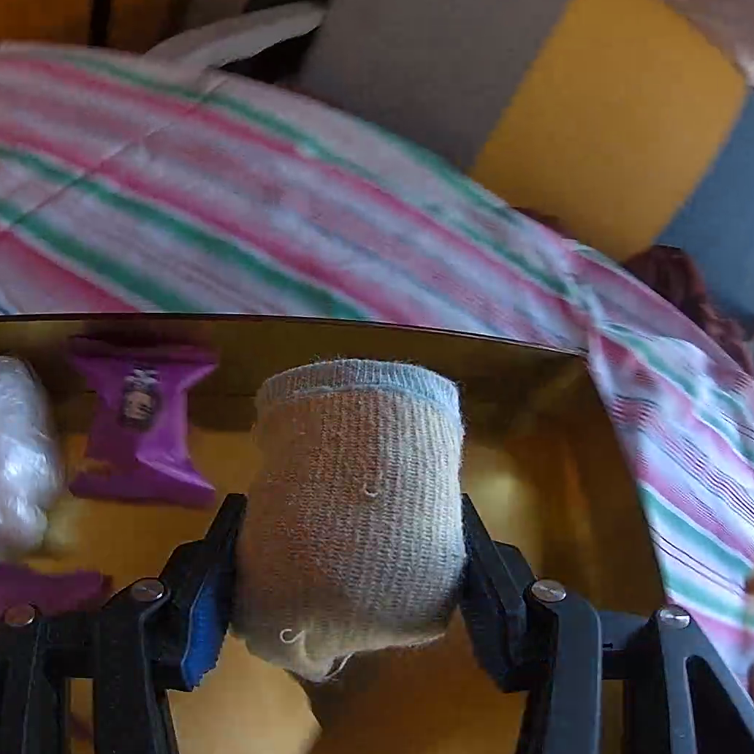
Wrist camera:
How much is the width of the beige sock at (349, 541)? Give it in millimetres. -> 47
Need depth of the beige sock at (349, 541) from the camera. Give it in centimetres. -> 8.3
